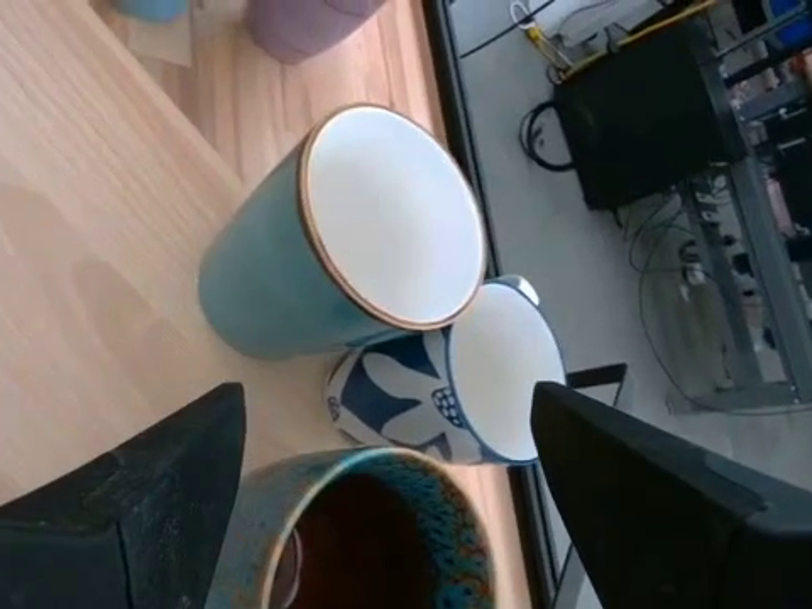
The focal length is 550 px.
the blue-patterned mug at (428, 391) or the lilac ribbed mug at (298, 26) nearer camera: the blue-patterned mug
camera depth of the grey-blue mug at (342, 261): 20 centimetres
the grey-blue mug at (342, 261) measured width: 9 centimetres
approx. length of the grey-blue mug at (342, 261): 14 centimetres
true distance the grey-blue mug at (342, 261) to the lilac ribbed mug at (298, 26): 25 centimetres
